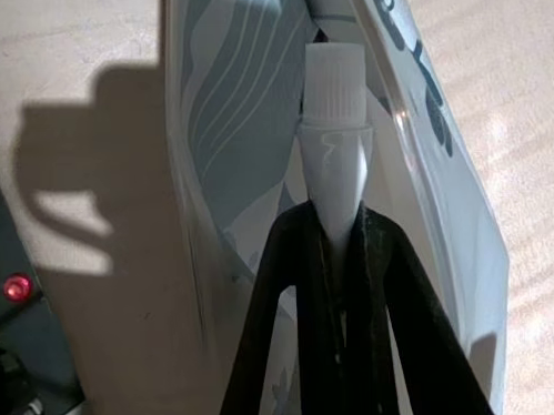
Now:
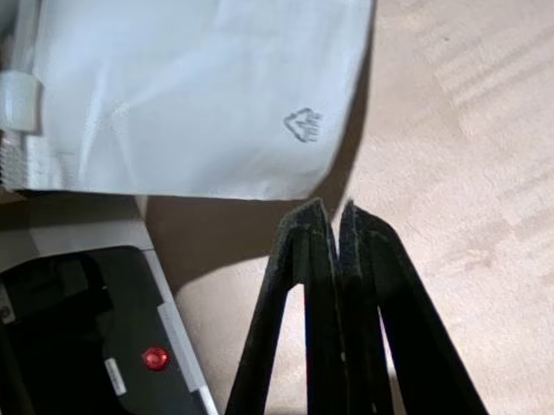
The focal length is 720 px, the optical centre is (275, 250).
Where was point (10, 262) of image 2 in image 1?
out of view
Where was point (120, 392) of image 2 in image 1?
out of view
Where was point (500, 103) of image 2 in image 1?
[539, 320]
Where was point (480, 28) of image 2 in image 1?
[531, 223]
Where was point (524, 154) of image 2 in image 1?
out of view
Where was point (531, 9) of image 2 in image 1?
out of view
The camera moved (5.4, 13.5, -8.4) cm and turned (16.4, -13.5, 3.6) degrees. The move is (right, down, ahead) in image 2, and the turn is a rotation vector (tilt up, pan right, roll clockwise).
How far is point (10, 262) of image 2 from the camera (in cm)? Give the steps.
Match in image 1: out of view, so can't triangulate
Estimated depth ≈ 83.7 cm
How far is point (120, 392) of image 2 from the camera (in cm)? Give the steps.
Match in image 1: out of view, so can't triangulate
Estimated depth ≈ 80.1 cm
